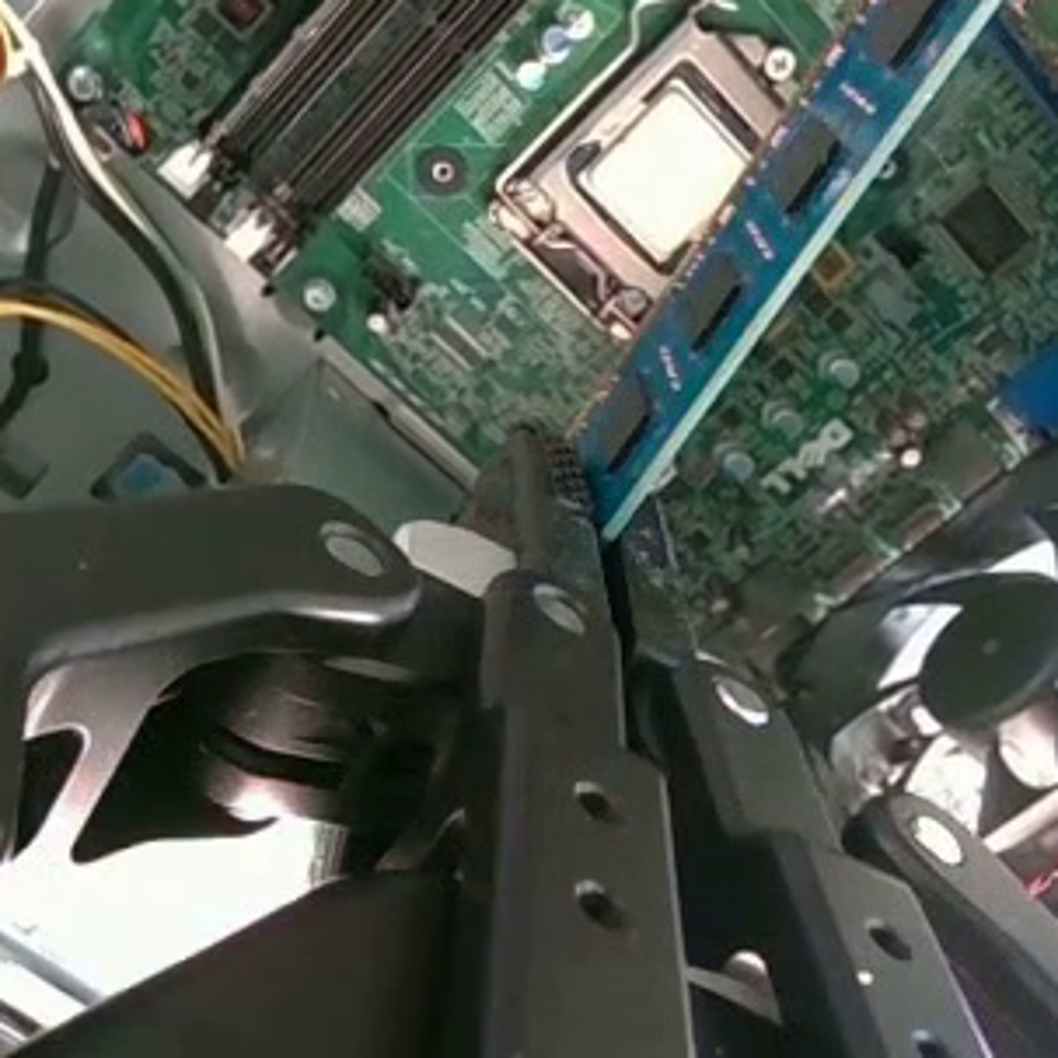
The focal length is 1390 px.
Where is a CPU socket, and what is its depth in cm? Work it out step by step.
Location: (616, 190)
Opposite edges: (548, 272), (772, 47)
Apparent size = √((772 − 548)² + (272 − 47)²) = 317 px
True size ≈ 7.2 cm
Distance from the camera = focal length × true size ÷ apparent size = 1390 × 7.2 ÷ 317 = 31.6 cm
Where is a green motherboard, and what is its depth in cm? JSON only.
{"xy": [1035, 225], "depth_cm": 33.6}
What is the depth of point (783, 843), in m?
0.102
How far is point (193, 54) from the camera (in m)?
0.315
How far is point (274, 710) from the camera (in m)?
0.117
